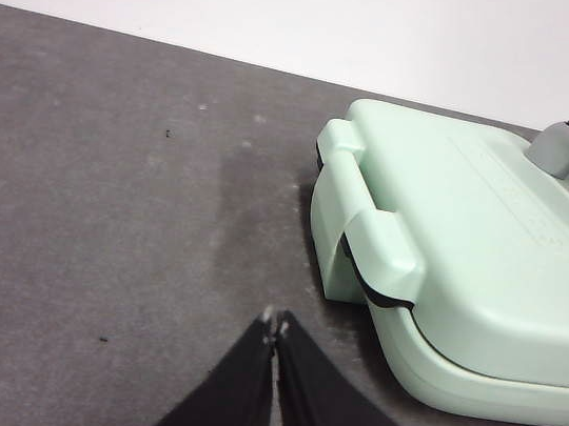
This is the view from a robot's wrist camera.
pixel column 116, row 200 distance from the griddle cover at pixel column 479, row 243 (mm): 238
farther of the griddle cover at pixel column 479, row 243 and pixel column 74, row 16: pixel column 74, row 16
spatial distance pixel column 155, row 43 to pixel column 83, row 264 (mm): 450
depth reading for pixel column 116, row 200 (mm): 338
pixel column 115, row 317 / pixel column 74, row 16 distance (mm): 529
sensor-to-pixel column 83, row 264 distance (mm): 280
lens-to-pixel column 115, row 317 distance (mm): 255
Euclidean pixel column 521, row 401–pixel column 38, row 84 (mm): 462
